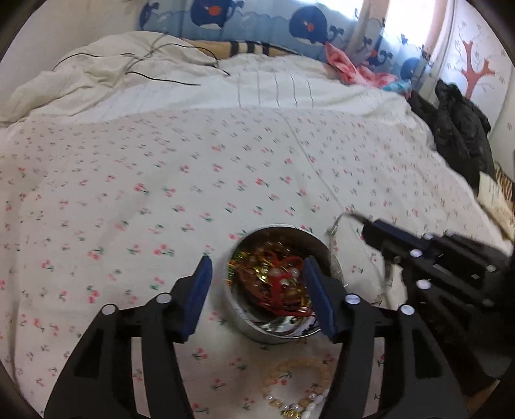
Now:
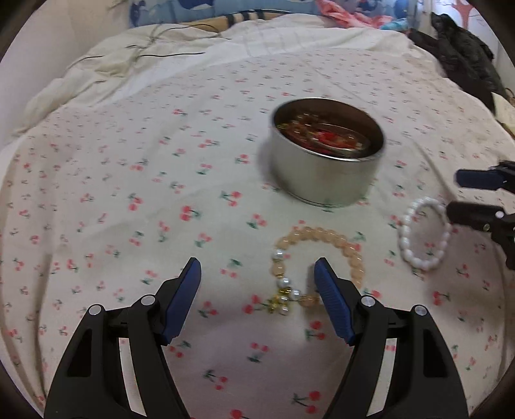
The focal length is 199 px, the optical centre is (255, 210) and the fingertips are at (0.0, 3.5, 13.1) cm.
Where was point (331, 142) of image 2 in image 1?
[281, 298]
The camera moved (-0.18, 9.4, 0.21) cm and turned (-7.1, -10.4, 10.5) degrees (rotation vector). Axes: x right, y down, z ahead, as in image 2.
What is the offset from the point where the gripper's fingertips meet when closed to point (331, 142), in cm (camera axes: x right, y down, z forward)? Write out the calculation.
Same point in image 1: (281, 298)
Lens distortion: too large to triangulate
Depth ≈ 13.7 cm
Right of the camera ≈ 5.7 cm
Down from the camera ≈ -5.1 cm
From the fingertips = (right, down, depth) − fingertips = (5.7, -5.1, 13.7) − (0.0, 3.5, 13.1) = (5.7, -8.6, 0.6) cm
Would closing now pinch that exact spot? no
